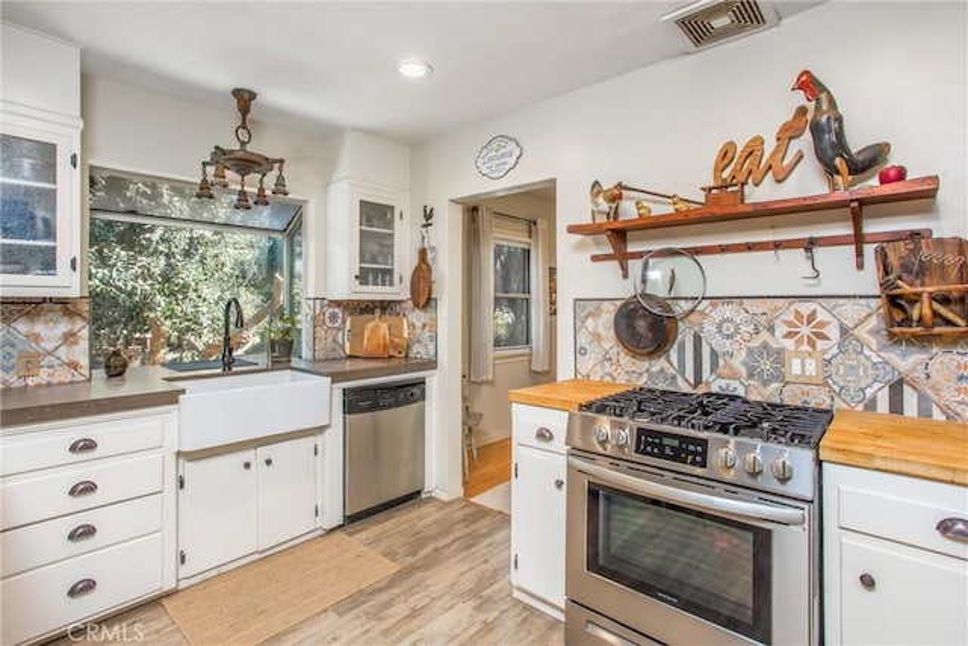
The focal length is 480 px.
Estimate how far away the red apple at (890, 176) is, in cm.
161.4
